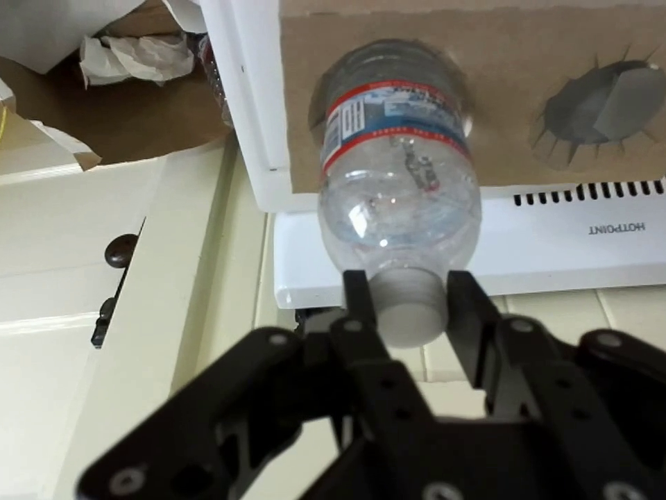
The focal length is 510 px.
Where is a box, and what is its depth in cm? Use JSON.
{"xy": [658, 53], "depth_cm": 21.8}
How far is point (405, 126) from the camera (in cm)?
19.1
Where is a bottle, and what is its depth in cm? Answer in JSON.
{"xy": [399, 195], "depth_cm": 17.8}
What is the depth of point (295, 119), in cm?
25.5
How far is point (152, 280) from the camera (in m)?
0.567
